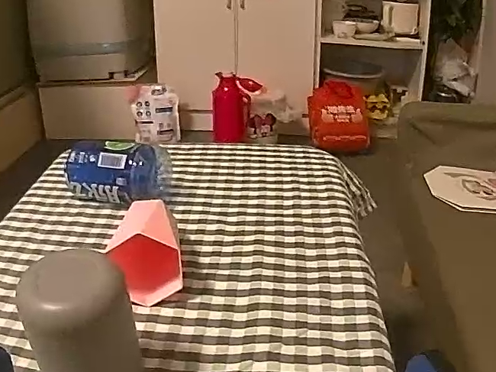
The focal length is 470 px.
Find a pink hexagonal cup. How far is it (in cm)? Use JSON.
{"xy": [145, 248], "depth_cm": 37.0}
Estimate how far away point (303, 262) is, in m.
0.437
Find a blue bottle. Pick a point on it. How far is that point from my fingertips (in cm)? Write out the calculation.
Where the fingertips would meet: pixel (216, 342), depth ≈ 12.9 cm
Blue bottle: pixel (116, 173), depth ≈ 50.2 cm
Ahead = object depth - fingertip depth = 50.2 - 12.9 = 37.3 cm
Right of the fingertips ≈ -10.5 cm
Down from the fingertips ≈ -7.9 cm
Distance = √(ahead² + right² + down²) = √(37.3² + (-10.5)² + (-7.9)²) = 39.5 cm
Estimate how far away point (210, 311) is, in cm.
38.4
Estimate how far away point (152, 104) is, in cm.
194.6
